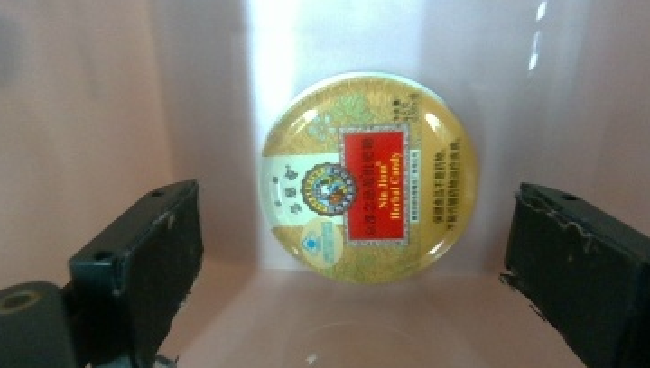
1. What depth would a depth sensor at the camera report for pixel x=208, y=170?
15.5 cm
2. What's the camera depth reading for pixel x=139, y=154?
15.4 cm
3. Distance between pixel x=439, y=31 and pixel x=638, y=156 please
8.4 cm
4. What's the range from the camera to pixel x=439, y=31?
13.2 cm
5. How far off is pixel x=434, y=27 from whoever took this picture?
13.2 cm
